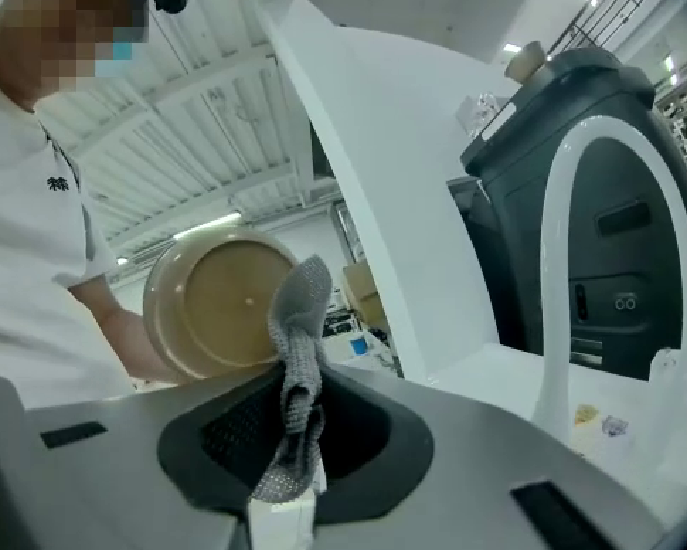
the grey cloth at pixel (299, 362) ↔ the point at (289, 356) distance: 0.6 centimetres
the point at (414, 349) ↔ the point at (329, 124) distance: 68.7 centimetres
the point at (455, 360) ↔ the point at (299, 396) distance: 56.7 centimetres
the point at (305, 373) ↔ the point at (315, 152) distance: 277.7 centimetres
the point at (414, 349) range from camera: 55.3 centimetres
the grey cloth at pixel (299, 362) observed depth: 9.5 centimetres
